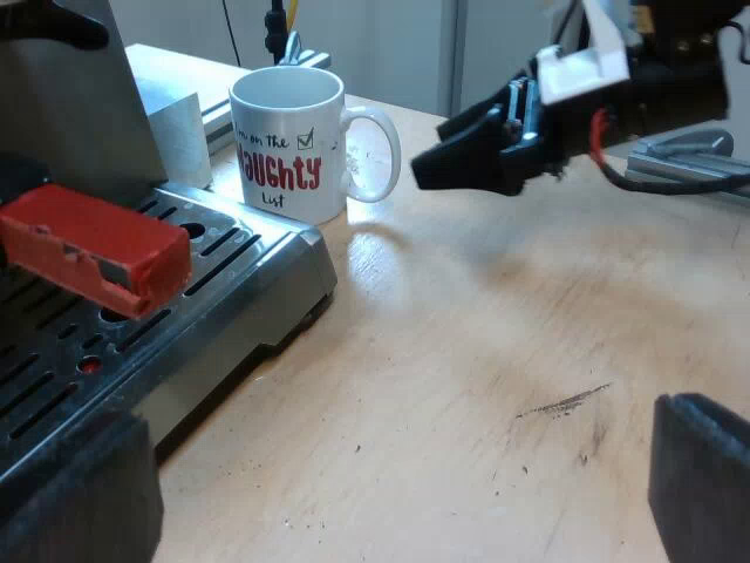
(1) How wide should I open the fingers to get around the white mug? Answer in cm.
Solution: Best guess: 11.2 centimetres.
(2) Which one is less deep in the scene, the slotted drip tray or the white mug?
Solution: Should be the slotted drip tray.
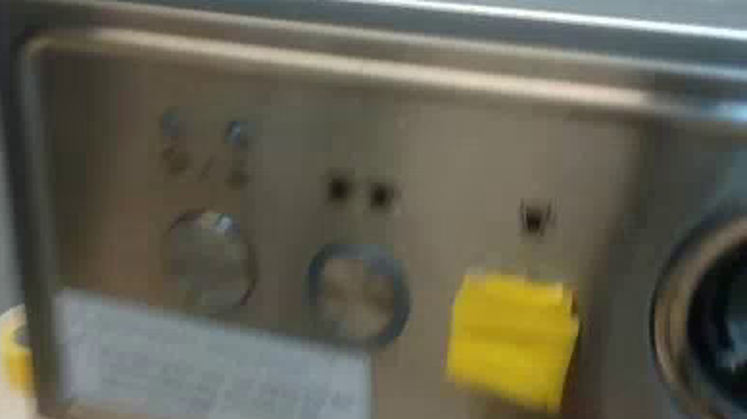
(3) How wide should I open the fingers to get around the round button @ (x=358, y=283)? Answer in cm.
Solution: Best guess: 1.9 centimetres.
